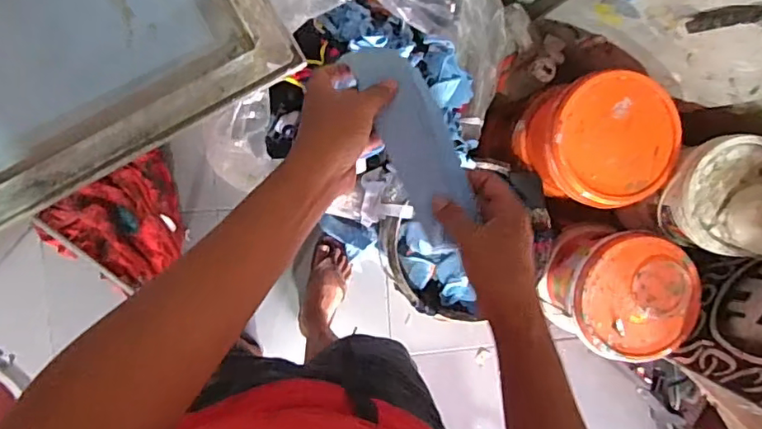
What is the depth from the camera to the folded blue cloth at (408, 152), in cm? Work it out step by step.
Opposite edges: (354, 51), (449, 244)
Actual span across the line of sight ≈ 18.8 cm
Span in the image = √((449 − 354)² + (244 − 51)²) = 215 px
Focal length ≈ 560 px
Depth = focal length × actual span ÷ span in the image = 560 × 18.8 ÷ 215 = 49.0 cm
